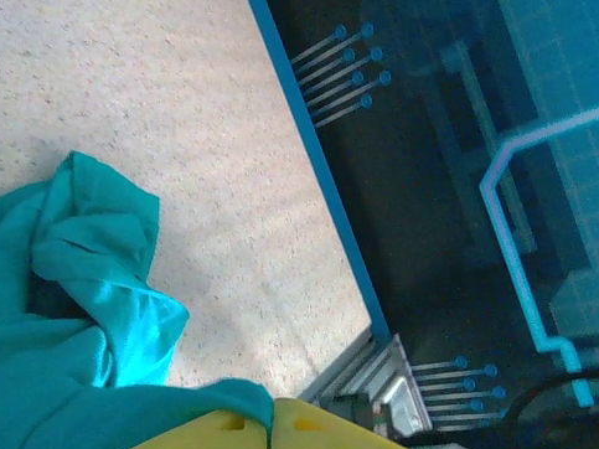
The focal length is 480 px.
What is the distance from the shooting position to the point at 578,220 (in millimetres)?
636

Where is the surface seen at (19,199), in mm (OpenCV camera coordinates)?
(-209, -19, 345)

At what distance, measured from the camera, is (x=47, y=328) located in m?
0.282

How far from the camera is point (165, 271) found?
45.8 centimetres

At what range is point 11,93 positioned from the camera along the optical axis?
1.261 ft

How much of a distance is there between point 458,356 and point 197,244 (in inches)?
18.36

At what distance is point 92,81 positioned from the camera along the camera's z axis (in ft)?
1.491

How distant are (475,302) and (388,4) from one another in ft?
1.454

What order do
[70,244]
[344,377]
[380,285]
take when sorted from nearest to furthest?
[70,244], [344,377], [380,285]

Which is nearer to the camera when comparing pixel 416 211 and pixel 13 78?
pixel 13 78

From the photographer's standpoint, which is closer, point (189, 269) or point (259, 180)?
point (189, 269)

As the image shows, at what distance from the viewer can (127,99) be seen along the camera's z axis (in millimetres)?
482

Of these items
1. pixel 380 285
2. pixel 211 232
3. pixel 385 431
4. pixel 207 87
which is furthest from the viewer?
pixel 380 285

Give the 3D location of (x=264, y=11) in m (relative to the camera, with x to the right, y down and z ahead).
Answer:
(-0.056, -0.336, 0.776)

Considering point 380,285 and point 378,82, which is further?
point 380,285

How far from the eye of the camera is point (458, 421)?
0.772m

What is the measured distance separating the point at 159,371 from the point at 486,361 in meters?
0.536

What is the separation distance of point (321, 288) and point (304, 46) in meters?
0.386

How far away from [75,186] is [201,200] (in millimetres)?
167

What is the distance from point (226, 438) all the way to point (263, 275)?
504 mm

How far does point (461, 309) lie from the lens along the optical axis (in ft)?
2.409

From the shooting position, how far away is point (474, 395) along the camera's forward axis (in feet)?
2.462

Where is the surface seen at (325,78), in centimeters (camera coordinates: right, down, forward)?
(4.0, -22.7, 77.2)
